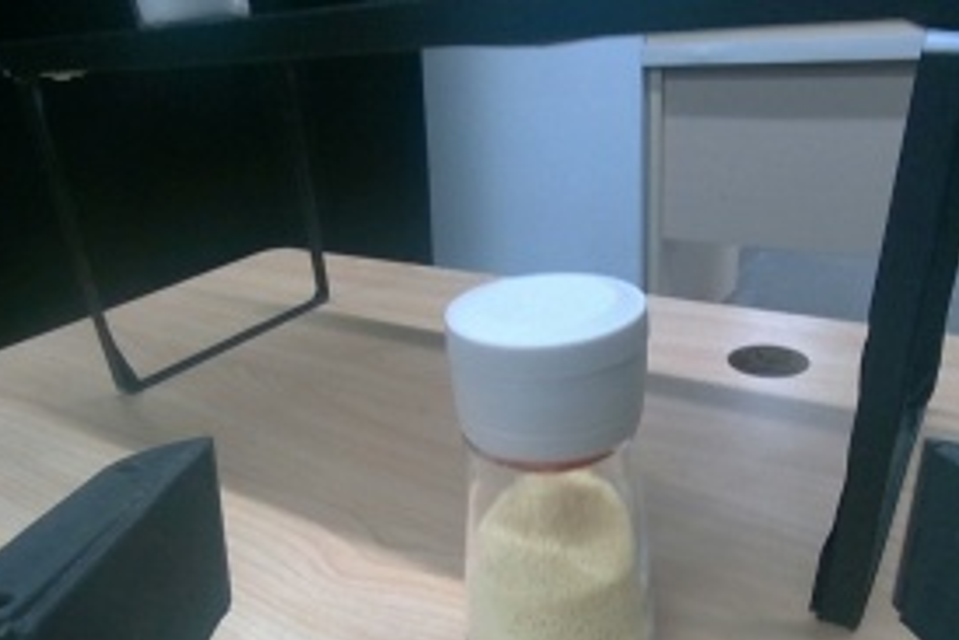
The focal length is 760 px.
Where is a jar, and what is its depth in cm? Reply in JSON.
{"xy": [547, 330], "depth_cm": 22.8}
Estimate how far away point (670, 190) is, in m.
1.709
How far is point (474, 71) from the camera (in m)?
1.855
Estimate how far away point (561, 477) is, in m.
0.247
